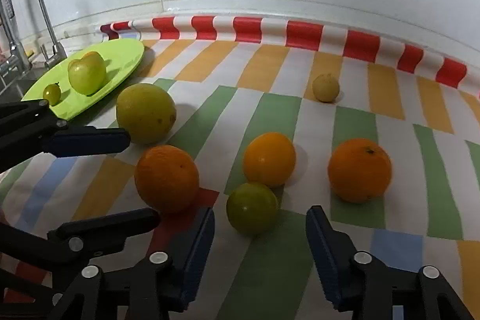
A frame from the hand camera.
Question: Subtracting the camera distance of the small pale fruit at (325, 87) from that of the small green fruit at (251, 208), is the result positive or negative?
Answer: negative

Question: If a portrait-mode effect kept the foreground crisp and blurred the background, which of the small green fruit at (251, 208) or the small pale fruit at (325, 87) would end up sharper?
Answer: the small green fruit

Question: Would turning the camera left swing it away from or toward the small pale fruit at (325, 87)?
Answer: away from

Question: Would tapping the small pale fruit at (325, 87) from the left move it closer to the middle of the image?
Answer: no

